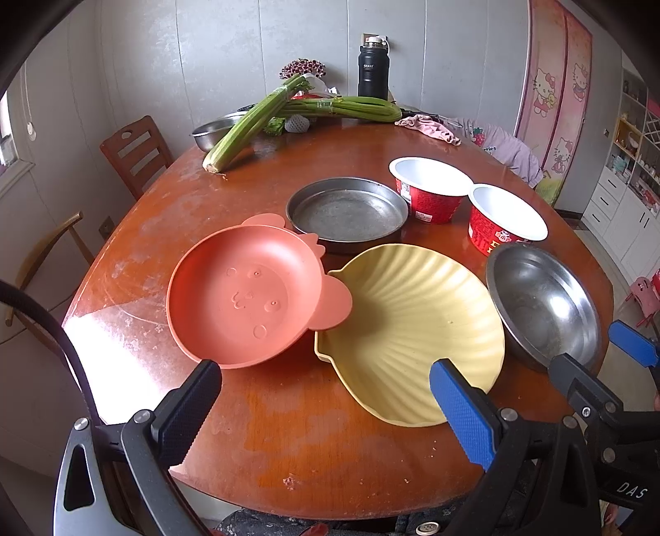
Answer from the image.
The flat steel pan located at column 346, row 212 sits 12 inches from the camera.
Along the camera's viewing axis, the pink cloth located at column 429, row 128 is 22 inches out.
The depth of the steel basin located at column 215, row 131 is 18 inches.
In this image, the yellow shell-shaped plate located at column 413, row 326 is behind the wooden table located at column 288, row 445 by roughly 2 inches.
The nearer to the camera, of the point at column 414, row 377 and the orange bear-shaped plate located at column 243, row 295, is the point at column 414, row 377.
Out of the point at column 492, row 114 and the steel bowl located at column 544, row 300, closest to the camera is the steel bowl located at column 544, row 300.
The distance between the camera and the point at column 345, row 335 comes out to 7 inches.
